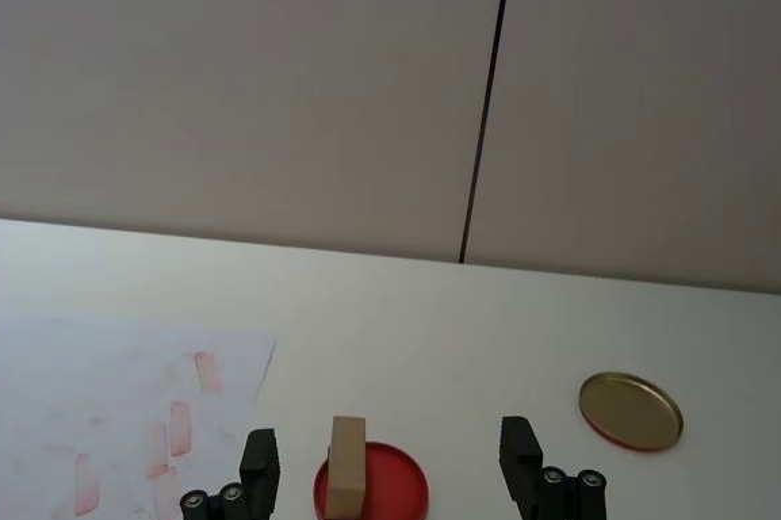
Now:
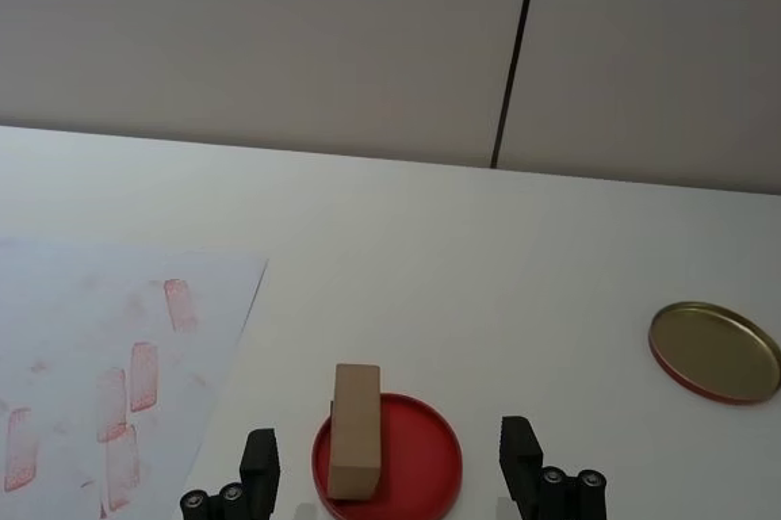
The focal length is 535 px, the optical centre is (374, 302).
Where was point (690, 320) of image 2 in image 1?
[612, 386]
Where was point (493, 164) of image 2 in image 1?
[461, 259]
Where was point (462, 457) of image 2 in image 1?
[428, 491]
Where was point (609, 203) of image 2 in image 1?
[553, 292]
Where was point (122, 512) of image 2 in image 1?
out of view
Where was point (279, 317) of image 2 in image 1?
[287, 383]
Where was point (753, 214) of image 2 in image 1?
[668, 302]
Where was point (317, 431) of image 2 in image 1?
[317, 470]
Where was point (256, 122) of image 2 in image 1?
[268, 225]
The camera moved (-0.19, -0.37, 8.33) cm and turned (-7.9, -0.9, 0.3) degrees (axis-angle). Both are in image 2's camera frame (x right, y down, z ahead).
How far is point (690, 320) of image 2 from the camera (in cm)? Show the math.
Same point in image 1: (612, 386)
Lens distortion: small
Without the rotation = (612, 386) rotated by (7.9, 0.9, -0.3) degrees = (619, 311)
Shift in x = 619 - 690 = -71 px
Pixels from centre = 619 - 374 = 245 px
Depth = (focal length * move right - pixels from centre * move ahead) / shift = (535 * (-0.19) - 245 * 8.33) / (-71) = (-101.65 - 2040.85) / (-71) = -2142.5 / (-71) = 30.2 cm
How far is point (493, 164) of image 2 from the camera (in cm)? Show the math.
Same point in image 1: (461, 259)
Lens distortion: small
Without the rotation = (461, 259) rotated by (7.9, 0.9, -0.3) degrees = (471, 183)
Shift in x = 471 - 493 = -22 px
Pixels from centre = 471 - 374 = 97 px
Depth = (focal length * move right - pixels from centre * move ahead) / shift = (535 * (-0.19) - 97 * 8.33) / (-22) = (-101.65 - 808.01) / (-22) = -909.66 / (-22) = 41.3 cm
